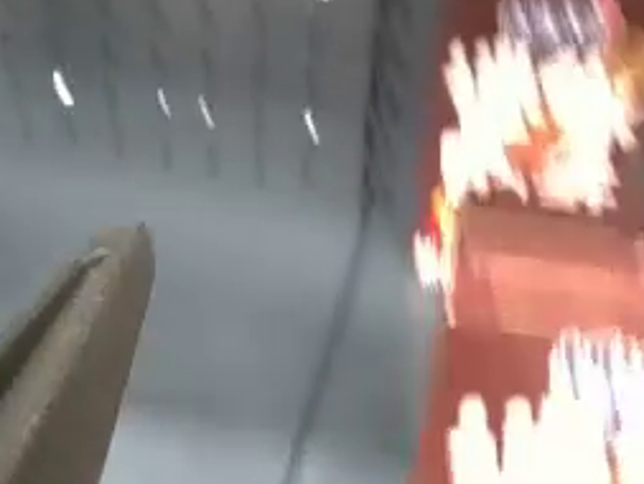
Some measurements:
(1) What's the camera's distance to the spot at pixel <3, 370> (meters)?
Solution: Around 0.094 m.
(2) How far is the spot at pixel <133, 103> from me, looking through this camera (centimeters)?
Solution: 43.8 cm or so.
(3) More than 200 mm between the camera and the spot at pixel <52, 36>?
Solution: yes
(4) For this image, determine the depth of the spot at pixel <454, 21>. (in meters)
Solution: Roughly 0.334 m.
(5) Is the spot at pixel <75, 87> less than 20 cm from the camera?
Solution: no
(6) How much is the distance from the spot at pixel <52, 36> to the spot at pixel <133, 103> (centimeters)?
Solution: roughly 4.8 cm
